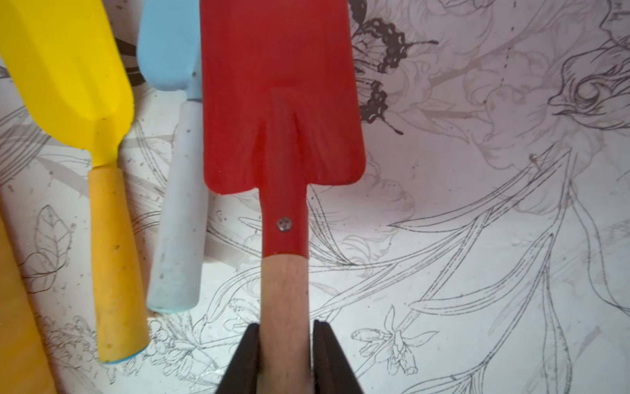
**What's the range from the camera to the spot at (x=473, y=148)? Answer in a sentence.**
The spot at (x=473, y=148) is at a depth of 14.8 cm.

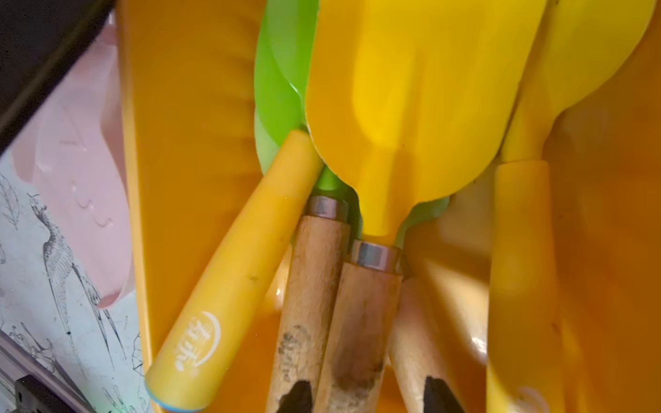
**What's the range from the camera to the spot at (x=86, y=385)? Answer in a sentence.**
The spot at (x=86, y=385) is at a depth of 30.4 cm.

